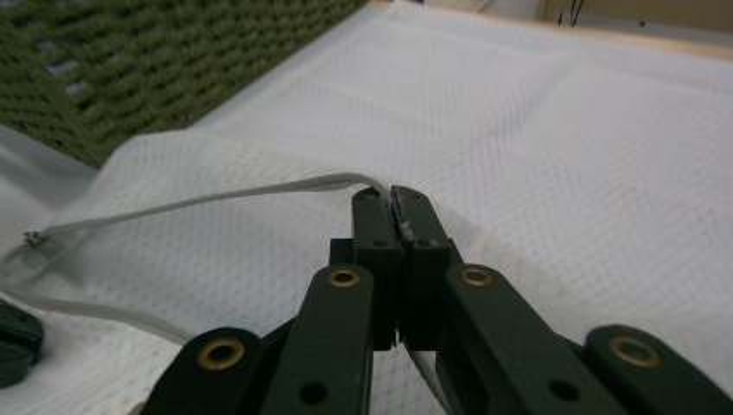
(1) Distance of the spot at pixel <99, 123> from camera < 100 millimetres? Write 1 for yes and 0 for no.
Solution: 0
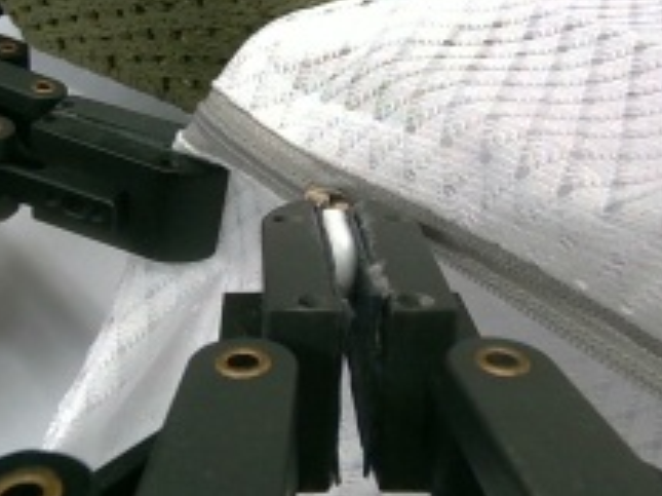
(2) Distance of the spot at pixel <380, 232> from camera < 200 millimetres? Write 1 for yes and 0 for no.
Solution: 1
